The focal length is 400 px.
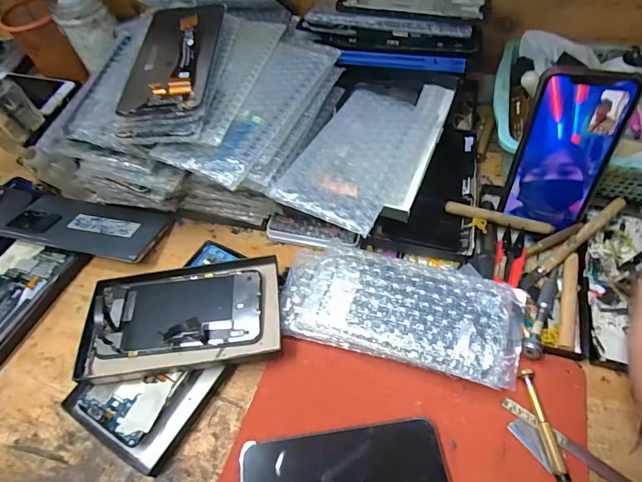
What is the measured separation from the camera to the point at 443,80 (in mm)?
415

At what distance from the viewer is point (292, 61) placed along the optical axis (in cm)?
37.6

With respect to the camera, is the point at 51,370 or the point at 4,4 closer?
the point at 51,370

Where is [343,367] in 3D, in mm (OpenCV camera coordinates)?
(19, 107, 334)

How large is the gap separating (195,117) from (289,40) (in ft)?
0.525

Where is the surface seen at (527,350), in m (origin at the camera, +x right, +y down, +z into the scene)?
(0.164, 0.087, 0.314)

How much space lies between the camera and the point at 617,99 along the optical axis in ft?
1.024

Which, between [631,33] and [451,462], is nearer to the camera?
[451,462]

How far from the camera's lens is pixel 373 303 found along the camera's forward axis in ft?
1.099

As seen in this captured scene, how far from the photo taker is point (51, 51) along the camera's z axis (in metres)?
0.592

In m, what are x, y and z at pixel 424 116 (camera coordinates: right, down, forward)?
(0.099, -0.119, 0.382)

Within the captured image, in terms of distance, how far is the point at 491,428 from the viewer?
29.8 centimetres

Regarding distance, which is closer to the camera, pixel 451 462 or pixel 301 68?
pixel 451 462

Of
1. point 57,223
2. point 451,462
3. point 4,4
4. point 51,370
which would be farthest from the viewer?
point 4,4

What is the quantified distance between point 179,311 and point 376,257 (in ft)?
0.603

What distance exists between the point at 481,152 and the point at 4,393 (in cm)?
52.6

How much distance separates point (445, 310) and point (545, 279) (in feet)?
0.366

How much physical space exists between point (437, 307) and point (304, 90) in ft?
0.738

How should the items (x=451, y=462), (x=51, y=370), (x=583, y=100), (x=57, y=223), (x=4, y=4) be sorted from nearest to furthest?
(x=451, y=462), (x=583, y=100), (x=51, y=370), (x=57, y=223), (x=4, y=4)

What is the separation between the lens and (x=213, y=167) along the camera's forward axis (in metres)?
0.316

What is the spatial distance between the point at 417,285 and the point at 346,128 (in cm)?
15.7

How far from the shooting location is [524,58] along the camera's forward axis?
42.8cm

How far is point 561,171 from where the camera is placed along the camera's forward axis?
358mm
